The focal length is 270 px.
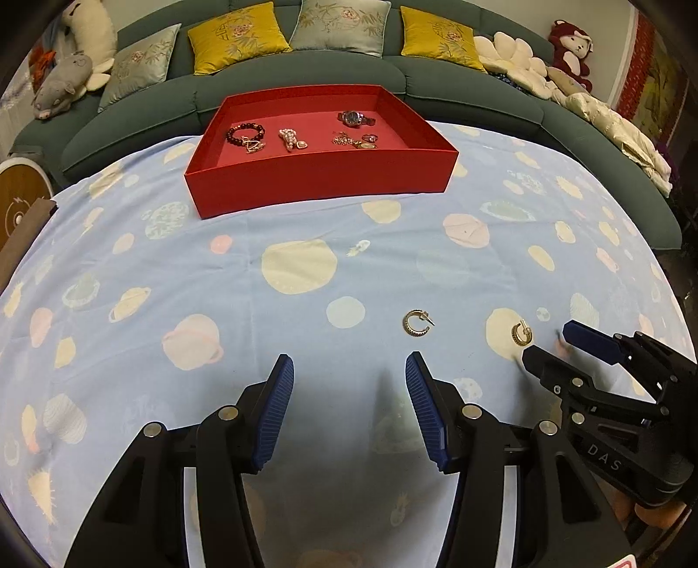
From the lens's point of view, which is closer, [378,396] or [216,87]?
[378,396]

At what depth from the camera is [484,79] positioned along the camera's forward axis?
76.6 centimetres

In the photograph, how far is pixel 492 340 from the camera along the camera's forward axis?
16.5 cm

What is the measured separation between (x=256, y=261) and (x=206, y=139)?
161 millimetres

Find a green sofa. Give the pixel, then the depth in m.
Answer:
(436,83), 0.700 m

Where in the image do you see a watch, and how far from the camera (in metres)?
[356,118], 0.314 metres

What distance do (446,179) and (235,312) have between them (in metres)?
0.22

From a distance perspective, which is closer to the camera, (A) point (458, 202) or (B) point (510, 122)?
(A) point (458, 202)

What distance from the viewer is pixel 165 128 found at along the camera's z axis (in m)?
0.62

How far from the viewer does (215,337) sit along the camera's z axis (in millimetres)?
155

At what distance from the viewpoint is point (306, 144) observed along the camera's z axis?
0.951 feet

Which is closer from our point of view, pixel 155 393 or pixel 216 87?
pixel 155 393

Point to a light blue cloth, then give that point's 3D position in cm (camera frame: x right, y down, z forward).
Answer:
(175, 262), at (-14.2, -2.5, 18.6)

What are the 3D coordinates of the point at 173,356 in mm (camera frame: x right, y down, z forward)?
(-115, 41, 145)

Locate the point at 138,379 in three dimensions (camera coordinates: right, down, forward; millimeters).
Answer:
(-141, 57, 132)

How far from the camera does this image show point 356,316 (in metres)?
0.17

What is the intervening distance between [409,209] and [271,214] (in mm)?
121

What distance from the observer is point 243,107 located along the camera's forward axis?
31.1cm

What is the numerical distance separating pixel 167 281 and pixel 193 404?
3.98 inches

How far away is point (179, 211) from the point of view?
8.59 inches

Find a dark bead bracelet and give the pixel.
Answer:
(245, 133)

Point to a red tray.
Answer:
[321, 184]
